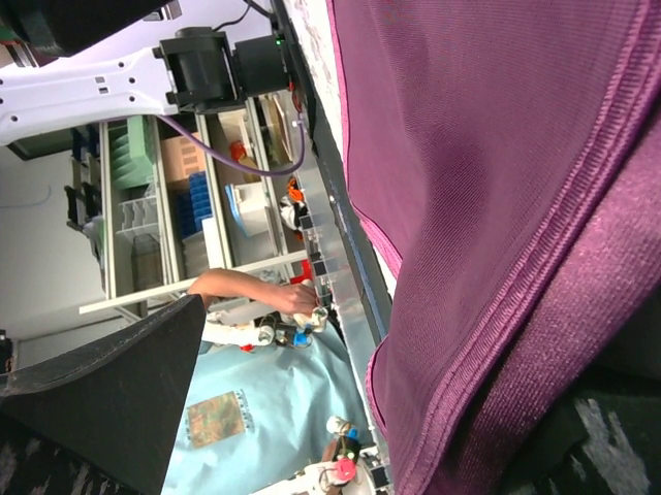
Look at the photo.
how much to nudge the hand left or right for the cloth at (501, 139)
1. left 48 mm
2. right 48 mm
2
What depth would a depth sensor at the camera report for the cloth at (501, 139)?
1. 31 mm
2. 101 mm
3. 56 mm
2
